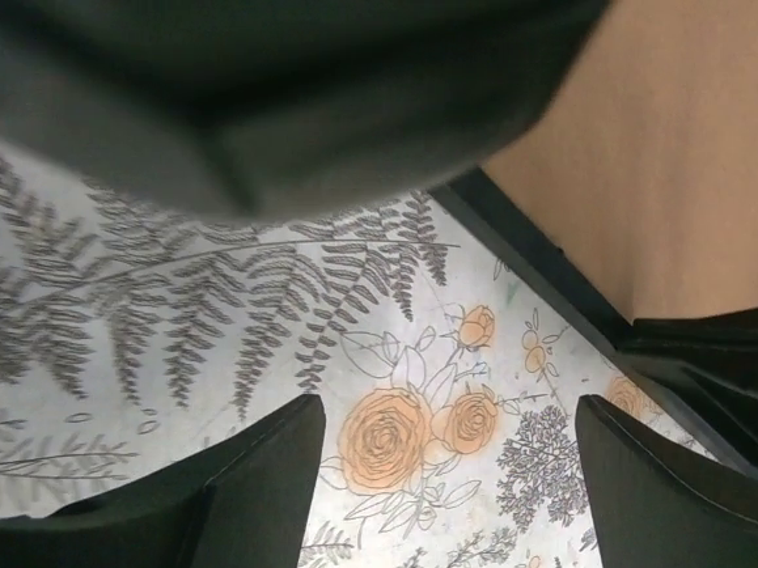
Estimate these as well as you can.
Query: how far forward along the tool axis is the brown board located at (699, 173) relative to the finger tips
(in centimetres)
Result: 17.5
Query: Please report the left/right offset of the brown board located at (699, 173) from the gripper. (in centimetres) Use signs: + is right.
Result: +13.3
